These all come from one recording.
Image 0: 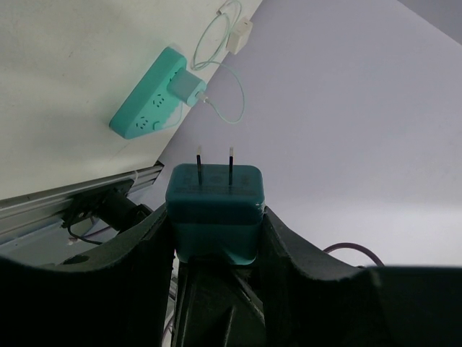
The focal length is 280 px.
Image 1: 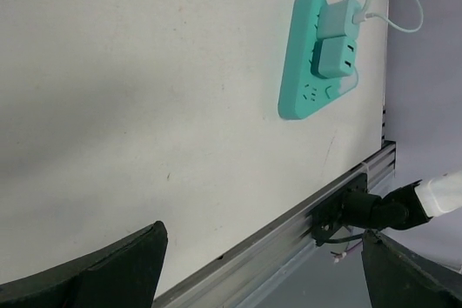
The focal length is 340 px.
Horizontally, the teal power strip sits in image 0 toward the left.
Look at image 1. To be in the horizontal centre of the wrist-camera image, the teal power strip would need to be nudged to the left.
